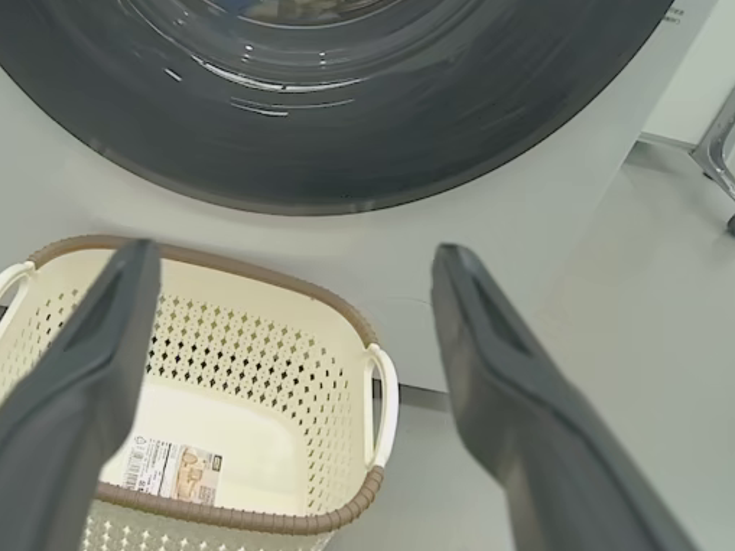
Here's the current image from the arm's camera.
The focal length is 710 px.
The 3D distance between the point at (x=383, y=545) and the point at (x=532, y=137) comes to 0.35 m.
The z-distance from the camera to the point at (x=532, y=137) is 0.49 m.
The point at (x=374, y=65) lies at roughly 0.50 m from the camera.
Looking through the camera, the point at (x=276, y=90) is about 0.50 m away.
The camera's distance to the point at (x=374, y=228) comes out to 0.59 m.
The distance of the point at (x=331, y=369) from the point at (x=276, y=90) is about 0.25 m.
